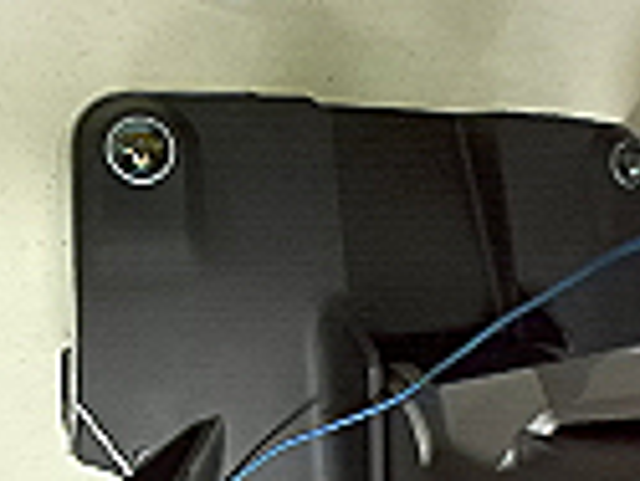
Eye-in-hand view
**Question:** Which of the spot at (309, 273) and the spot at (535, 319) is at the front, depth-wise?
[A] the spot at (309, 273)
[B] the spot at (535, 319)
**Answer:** [A]

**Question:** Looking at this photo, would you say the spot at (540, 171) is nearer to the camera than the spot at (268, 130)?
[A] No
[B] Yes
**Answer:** [A]

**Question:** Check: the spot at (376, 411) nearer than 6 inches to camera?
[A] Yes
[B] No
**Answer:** [B]

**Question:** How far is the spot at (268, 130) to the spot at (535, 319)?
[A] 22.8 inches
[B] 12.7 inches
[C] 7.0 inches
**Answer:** [B]

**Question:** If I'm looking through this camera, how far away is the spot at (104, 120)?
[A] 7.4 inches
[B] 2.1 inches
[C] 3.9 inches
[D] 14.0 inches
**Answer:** [D]

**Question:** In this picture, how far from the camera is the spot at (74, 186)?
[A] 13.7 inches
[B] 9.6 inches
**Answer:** [A]

